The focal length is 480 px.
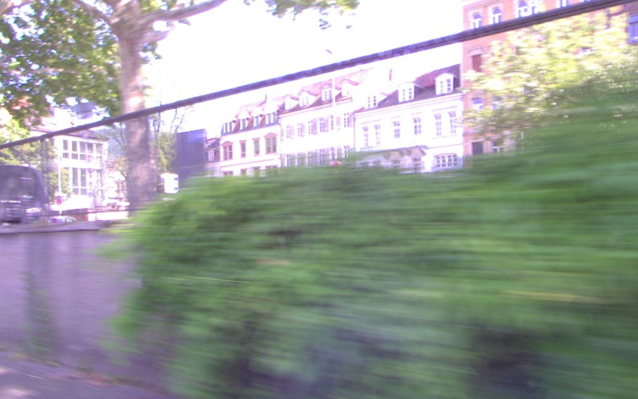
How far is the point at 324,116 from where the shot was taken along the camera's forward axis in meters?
3.47

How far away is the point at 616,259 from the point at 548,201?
388mm

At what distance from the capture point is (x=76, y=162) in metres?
5.42

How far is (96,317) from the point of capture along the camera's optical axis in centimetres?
481

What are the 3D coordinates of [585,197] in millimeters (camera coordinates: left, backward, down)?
(-1184, -2065, -10)

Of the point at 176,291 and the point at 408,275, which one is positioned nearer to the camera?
the point at 408,275

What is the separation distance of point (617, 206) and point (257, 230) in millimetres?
1901

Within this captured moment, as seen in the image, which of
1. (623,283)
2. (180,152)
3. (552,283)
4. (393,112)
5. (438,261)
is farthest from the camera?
(180,152)

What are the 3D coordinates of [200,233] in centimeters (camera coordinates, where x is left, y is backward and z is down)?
(81, -337, 23)

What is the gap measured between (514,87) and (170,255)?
244 centimetres

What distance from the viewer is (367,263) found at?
259cm

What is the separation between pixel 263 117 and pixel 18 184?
3.97m

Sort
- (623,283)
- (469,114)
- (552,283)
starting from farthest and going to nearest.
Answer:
(469,114), (552,283), (623,283)

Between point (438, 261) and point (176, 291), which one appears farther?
point (176, 291)

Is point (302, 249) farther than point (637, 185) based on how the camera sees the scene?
Yes

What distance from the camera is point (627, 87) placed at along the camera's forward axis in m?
2.36

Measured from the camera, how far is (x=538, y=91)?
2649 mm

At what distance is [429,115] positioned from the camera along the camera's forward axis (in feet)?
9.85

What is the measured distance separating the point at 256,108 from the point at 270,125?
0.73 feet

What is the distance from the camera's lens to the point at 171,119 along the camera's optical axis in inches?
177

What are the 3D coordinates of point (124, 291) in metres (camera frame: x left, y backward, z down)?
(1.80, -4.55, 0.83)

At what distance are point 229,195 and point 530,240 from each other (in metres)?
1.93

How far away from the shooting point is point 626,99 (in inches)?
91.2
